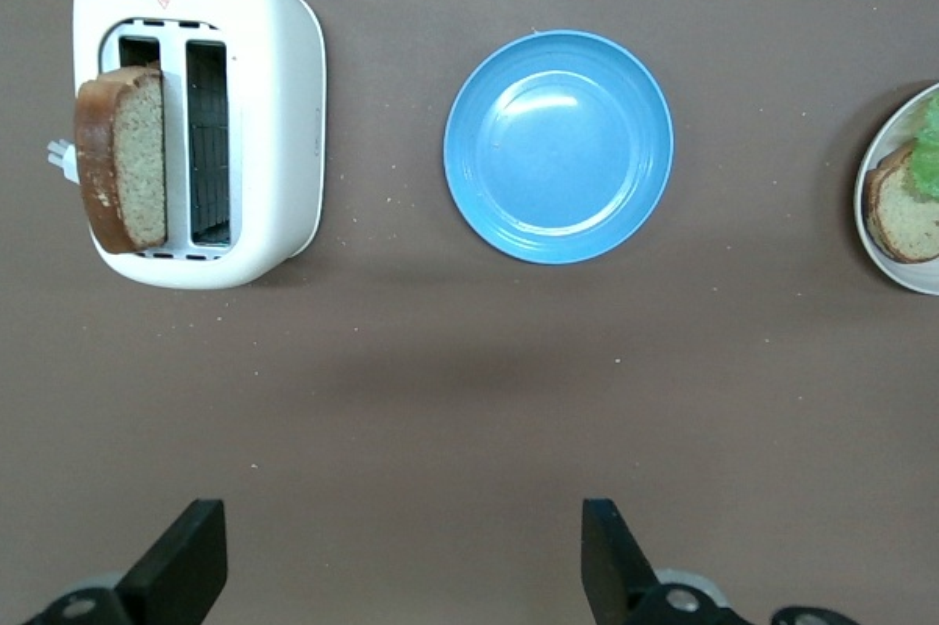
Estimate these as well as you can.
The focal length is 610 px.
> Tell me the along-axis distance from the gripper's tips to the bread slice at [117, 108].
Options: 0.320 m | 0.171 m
0.171 m
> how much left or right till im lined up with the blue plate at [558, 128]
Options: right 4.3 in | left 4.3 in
right 4.3 in
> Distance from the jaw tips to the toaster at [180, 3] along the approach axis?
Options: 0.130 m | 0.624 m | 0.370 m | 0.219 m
0.219 m
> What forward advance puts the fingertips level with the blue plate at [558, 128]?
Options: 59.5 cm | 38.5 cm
38.5 cm
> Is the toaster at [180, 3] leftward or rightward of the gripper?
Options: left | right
left
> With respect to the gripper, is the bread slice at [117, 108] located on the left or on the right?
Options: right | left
left
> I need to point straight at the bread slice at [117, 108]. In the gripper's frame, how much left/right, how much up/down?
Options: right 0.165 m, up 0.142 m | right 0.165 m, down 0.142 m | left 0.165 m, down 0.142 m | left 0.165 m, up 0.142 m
left 0.165 m, up 0.142 m
